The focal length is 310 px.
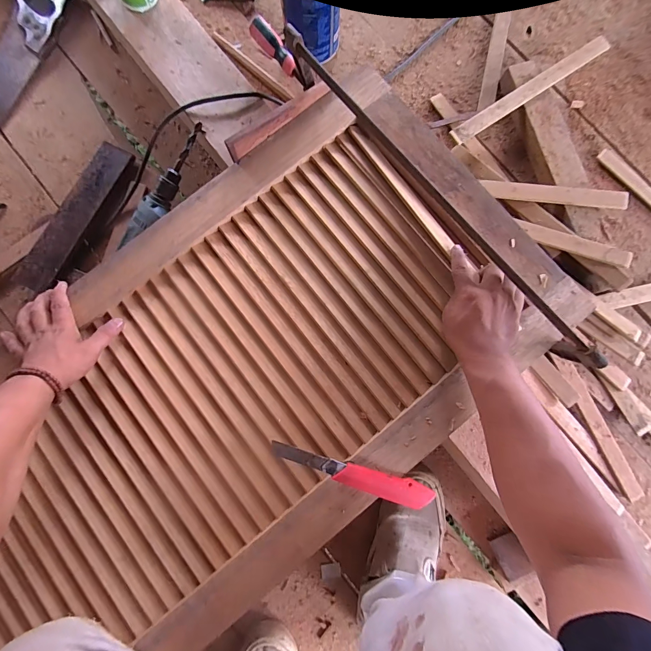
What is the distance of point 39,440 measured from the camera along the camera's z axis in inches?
16.67

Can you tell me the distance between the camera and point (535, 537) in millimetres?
306

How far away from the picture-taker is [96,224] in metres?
0.562

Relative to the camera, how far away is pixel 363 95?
468 mm

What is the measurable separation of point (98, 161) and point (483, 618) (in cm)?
80.5

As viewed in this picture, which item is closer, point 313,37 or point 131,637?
point 131,637

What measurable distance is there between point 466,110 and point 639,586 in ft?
2.434

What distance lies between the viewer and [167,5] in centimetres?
54.2

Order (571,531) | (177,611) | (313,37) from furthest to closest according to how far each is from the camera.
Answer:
(313,37) > (177,611) > (571,531)

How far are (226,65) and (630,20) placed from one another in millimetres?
846

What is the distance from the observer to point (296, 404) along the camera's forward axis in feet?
1.424

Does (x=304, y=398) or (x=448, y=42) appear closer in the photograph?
(x=304, y=398)

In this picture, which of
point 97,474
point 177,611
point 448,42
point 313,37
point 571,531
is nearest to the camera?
point 571,531

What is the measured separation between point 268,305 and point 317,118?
0.978 feet

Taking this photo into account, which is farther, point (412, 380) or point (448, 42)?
point (448, 42)

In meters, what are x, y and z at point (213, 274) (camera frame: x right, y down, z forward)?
(-0.164, -0.076, 0.450)

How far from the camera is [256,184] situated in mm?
464

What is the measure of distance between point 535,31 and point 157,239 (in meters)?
0.857

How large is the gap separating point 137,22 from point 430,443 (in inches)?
32.94

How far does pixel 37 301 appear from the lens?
1.405 feet

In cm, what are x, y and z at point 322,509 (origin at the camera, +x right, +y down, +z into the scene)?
(-0.5, 24.2, 40.1)

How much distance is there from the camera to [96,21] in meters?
0.618

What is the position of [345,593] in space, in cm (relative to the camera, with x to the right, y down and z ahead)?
(3.3, 45.2, 51.6)
